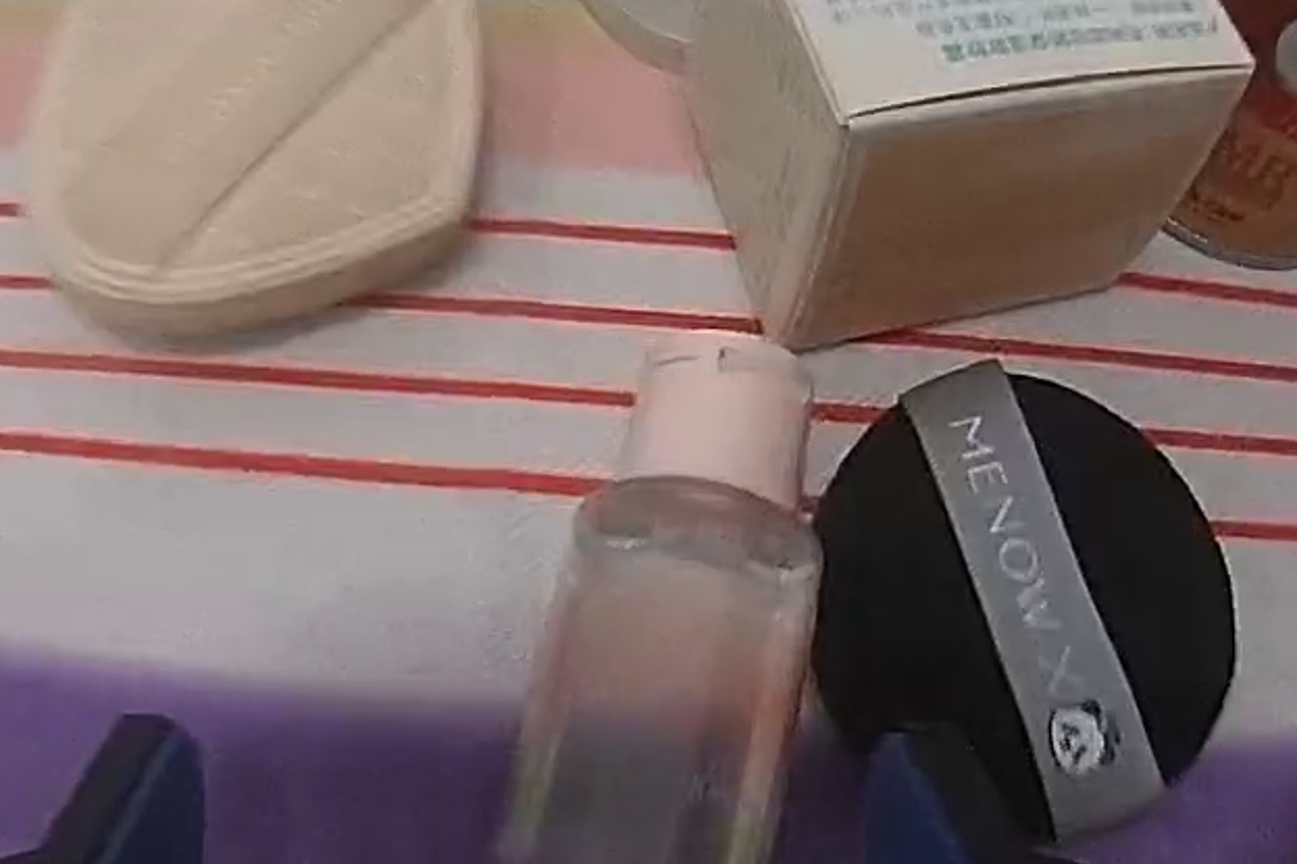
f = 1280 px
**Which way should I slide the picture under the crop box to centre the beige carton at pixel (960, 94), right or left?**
left

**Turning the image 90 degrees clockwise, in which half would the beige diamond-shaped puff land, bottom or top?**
top

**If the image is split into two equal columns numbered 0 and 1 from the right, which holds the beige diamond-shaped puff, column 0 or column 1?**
column 1

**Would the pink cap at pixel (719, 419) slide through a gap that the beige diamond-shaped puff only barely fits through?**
yes

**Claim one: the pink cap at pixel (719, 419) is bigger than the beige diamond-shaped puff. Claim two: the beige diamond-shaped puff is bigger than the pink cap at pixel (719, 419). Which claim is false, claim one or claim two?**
claim one

